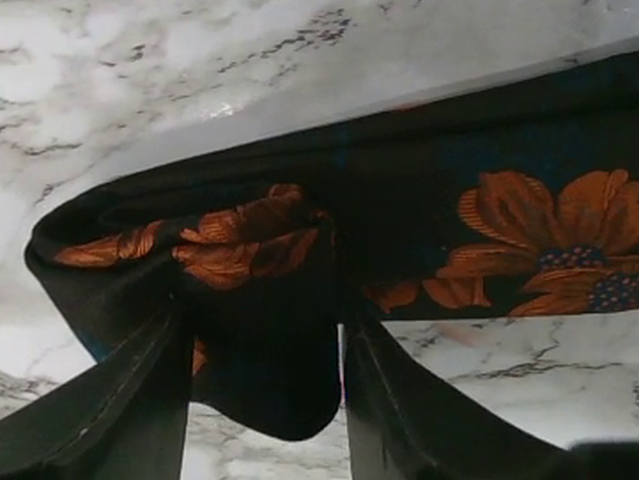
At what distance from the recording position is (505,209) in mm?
140

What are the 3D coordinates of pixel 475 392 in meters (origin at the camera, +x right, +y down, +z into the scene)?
(0.041, 0.040, 0.183)

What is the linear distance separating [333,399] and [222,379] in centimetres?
2.5

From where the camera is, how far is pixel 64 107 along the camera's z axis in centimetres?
16.7

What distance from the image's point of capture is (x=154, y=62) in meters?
0.156

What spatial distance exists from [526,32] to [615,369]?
0.085 metres

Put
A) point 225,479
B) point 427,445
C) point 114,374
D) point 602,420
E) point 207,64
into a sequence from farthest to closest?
point 225,479
point 602,420
point 207,64
point 114,374
point 427,445

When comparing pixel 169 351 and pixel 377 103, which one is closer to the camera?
pixel 169 351

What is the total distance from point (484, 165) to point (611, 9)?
36 millimetres

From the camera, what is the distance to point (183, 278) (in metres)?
0.137

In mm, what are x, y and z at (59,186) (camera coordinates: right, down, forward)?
(-69, -14, 180)

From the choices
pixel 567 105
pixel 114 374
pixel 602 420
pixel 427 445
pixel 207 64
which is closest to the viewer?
pixel 427 445

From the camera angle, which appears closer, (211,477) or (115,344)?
(115,344)

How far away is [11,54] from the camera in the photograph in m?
0.163

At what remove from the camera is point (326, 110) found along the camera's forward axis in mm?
152

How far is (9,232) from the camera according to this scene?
0.634 ft

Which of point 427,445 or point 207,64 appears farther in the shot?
point 207,64

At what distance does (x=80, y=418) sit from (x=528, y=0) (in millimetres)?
107

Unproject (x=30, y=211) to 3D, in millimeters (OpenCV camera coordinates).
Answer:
(-79, -8, 187)

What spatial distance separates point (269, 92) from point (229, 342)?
5.5 cm

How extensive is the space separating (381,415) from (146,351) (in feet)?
0.147

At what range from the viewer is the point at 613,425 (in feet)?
0.586

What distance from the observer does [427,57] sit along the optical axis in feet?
0.463
